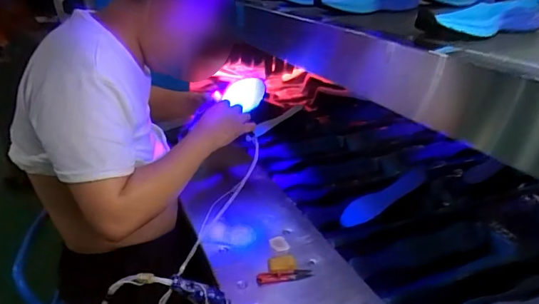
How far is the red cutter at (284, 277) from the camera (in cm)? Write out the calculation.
Opposite edges: (256, 279), (312, 272)
Physical span parallel to the image plane ≈ 10.2 cm
Span in pixels = sqrt((312 - 256)^2 + (279 - 272)^2) = 56 px
Focal length ≈ 430 px
Depth = focal length * physical span / span in pixels = 430 * 10.2 / 56 = 78.3 cm
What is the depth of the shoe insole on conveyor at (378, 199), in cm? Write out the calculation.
Opposite edges: (339, 222), (426, 176)
Physical span parallel to the image plane ≈ 23.4 cm
Span in pixels = sqrt((426 - 339)^2 + (222 - 176)^2) = 98 px
Depth = focal length * physical span / span in pixels = 430 * 23.4 / 98 = 102.7 cm
